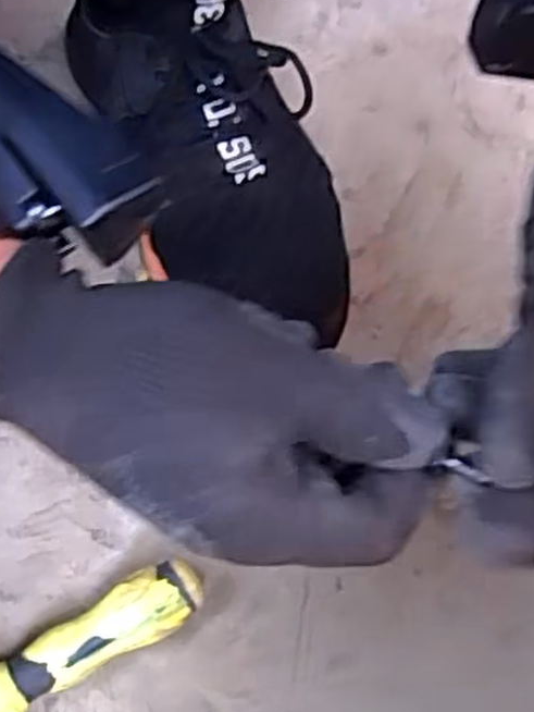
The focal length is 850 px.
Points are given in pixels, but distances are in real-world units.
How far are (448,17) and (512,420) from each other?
0.41m

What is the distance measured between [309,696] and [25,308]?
0.830 ft

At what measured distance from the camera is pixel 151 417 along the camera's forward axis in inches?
8.54

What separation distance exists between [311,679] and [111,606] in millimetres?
102

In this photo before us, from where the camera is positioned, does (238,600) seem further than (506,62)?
Yes

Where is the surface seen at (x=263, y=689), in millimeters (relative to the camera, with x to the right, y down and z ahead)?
(-1, 156, 382)

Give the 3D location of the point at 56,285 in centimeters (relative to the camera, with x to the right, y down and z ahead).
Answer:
(-5.6, -1.8, 22.3)

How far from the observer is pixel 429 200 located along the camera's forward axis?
509 millimetres

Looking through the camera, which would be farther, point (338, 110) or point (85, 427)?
point (338, 110)

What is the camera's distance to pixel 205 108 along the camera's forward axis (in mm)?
414

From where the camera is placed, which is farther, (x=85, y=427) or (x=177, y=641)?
(x=177, y=641)

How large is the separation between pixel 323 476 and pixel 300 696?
186 mm

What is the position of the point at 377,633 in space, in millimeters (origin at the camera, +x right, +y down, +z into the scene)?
(53, 134, 399)

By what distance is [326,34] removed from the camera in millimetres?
561

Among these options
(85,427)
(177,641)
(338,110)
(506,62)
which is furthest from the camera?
(338,110)

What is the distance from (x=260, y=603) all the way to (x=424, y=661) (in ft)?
0.27

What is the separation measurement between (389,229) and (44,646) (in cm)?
29.6

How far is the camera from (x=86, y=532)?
0.40 m

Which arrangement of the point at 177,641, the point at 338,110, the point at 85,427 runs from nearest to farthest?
1. the point at 85,427
2. the point at 177,641
3. the point at 338,110

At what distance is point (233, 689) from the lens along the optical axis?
14.95 inches

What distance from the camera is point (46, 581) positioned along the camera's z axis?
391mm

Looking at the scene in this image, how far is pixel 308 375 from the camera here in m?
0.23

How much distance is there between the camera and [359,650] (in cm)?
39.5
